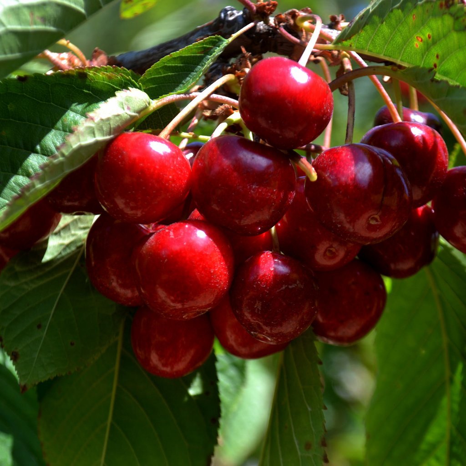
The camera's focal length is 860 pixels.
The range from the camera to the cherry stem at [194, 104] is 0.201 m.
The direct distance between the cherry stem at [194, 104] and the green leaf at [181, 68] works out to 0.013 m.
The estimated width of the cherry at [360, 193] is 0.025 m.
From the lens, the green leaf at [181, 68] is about 0.209 m away.
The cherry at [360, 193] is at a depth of 0.191 m.
